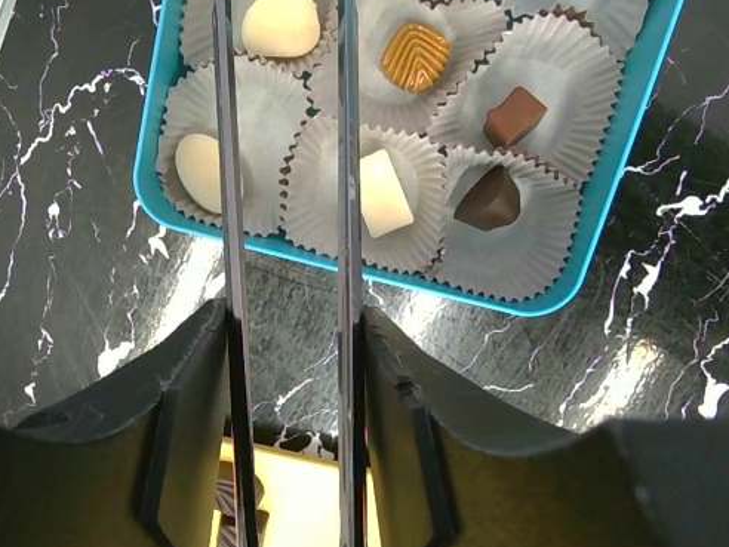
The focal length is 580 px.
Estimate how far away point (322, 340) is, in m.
0.299
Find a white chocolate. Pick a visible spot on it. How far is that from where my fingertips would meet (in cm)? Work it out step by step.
Where the fingertips would meet: pixel (297, 317), depth ≈ 14.9 cm
White chocolate: pixel (280, 22), depth ≈ 24.3 cm
Ahead = object depth - fingertip depth = 24.3 - 14.9 = 9.4 cm
Right of the fingertips ≈ -0.8 cm
Down from the fingertips ≈ -11.2 cm
Straight-line distance = sqrt(ahead^2 + right^2 + down^2) = sqrt(9.4^2 + (-0.8)^2 + (-11.2)^2) = 14.6 cm
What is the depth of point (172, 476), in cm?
8.2
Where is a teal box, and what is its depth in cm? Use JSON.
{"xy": [633, 92], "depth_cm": 21.8}
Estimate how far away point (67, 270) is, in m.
0.303
